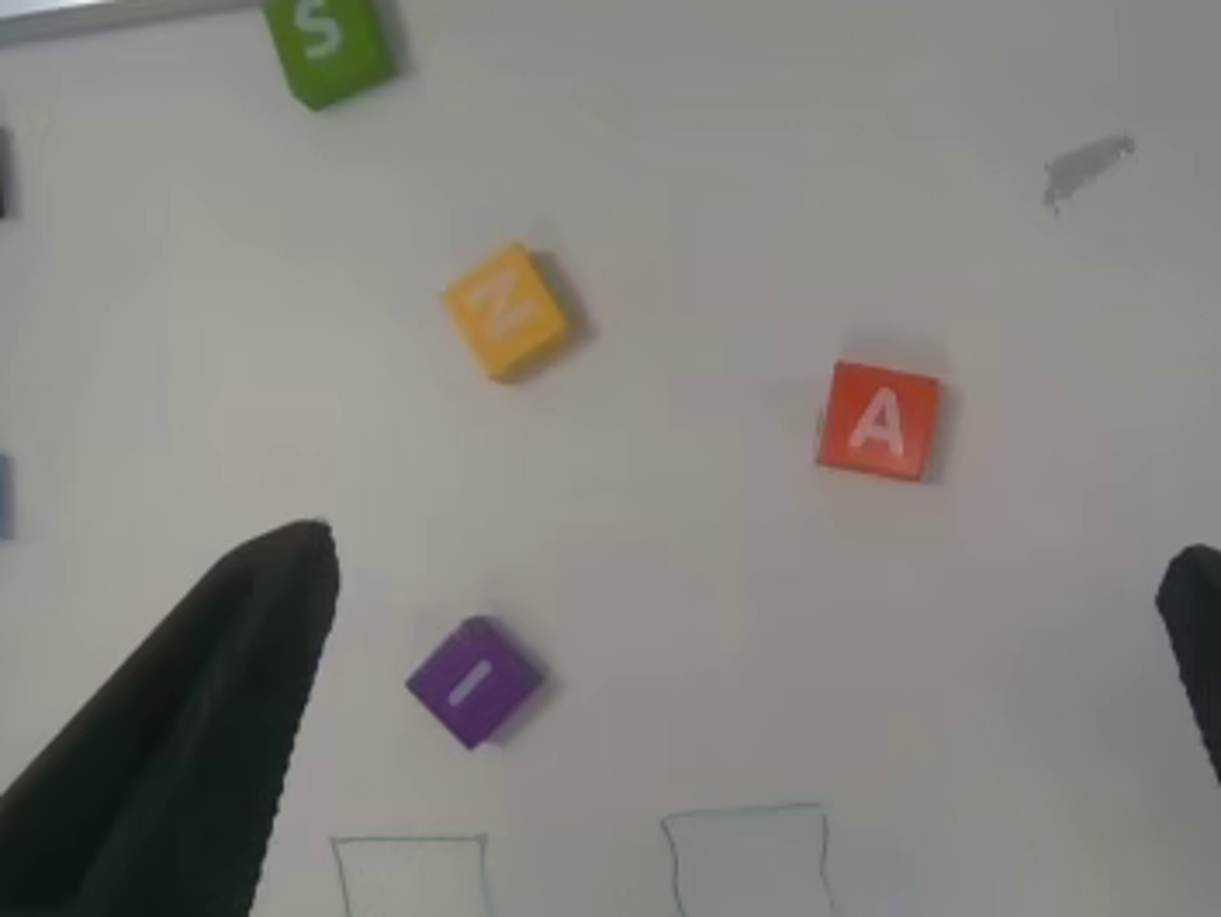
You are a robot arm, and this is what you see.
1. If you read the photo like a line of Hebrew text, does the green square come after or before the middle?
after
2. Is the green square closer to the left or right edge of the photo?
left
